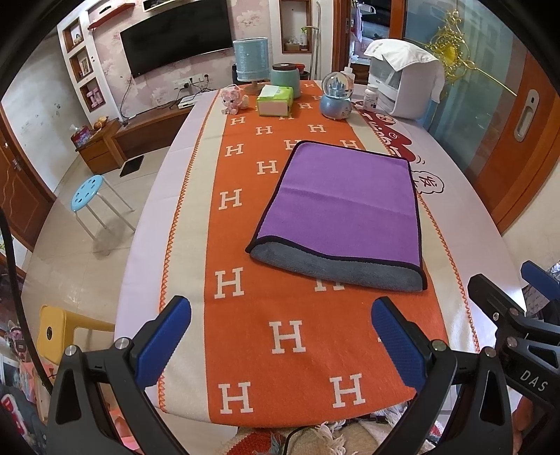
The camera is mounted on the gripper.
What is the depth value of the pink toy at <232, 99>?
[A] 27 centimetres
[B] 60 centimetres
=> [B] 60 centimetres
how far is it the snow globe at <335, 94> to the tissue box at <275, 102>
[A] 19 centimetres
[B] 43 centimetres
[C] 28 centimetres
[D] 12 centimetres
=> [A] 19 centimetres
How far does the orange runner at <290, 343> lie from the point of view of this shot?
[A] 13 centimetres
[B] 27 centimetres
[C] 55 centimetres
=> [B] 27 centimetres
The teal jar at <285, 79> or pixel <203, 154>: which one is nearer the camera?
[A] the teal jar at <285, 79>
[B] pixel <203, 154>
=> [B] pixel <203, 154>
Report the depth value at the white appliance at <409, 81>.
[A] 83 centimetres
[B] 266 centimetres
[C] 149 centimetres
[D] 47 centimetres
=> [D] 47 centimetres
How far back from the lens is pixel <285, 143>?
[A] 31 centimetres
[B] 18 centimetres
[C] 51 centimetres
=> [C] 51 centimetres
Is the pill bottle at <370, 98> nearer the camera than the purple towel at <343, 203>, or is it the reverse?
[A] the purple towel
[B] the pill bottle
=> [A] the purple towel
